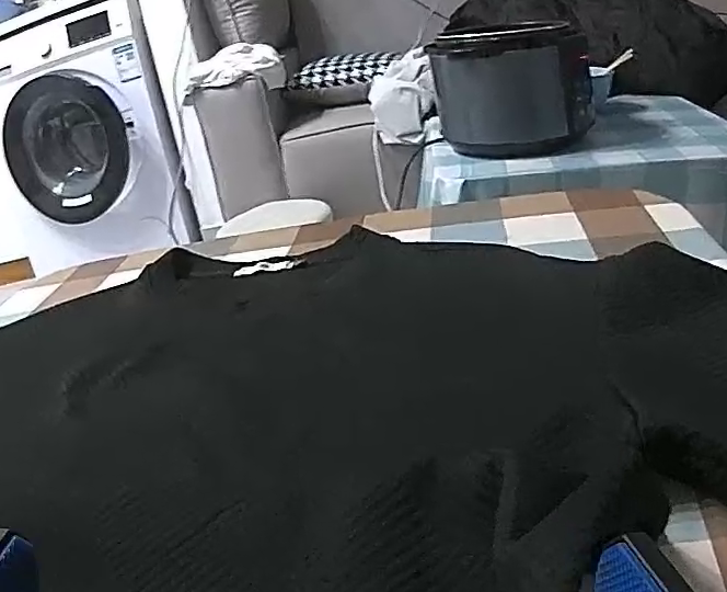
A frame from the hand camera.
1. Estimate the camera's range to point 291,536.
about 0.268 m
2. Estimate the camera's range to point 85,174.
about 2.414 m
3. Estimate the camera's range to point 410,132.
about 1.786 m
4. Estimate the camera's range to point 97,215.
about 2.409 m
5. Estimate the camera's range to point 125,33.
about 2.159 m
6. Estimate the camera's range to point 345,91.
about 2.102 m
